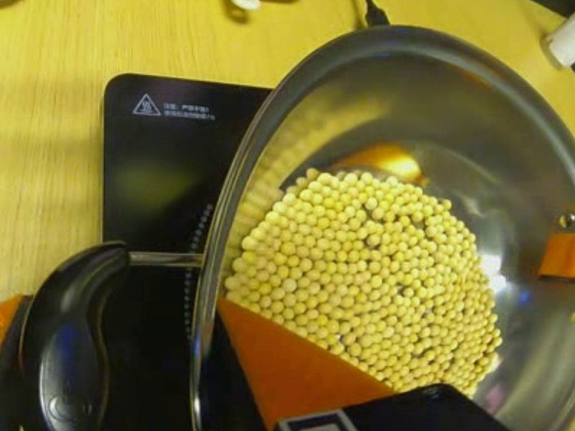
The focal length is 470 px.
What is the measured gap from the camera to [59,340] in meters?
0.100

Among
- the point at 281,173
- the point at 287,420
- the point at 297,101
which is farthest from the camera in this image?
the point at 281,173

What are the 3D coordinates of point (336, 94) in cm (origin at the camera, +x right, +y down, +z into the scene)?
(2.2, -5.4, 18.5)

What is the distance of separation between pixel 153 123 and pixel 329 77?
87 millimetres

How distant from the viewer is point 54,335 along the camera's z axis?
10.0 centimetres

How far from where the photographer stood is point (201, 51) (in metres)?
0.283

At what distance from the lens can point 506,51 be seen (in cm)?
52.0

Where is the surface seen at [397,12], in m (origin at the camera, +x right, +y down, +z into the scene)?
(0.126, -0.217, 0.419)

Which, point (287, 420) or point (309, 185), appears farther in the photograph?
point (309, 185)

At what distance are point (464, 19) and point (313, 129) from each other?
420 mm

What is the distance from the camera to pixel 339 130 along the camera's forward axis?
0.697 ft

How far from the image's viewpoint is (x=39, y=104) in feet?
0.712

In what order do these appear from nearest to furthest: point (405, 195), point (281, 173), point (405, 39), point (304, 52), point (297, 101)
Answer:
point (297, 101), point (405, 39), point (281, 173), point (405, 195), point (304, 52)

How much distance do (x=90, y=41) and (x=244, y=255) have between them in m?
0.178

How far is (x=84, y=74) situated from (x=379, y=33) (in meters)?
0.171

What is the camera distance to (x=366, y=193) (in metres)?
0.237

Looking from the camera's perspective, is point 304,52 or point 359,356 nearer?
point 359,356

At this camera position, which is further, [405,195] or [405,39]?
[405,195]

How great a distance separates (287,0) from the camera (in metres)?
0.342

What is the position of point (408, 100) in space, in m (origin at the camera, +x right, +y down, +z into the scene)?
(0.061, -0.058, 0.212)

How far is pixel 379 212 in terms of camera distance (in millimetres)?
238

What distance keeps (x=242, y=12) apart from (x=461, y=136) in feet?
0.636

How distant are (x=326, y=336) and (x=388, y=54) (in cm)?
13.8
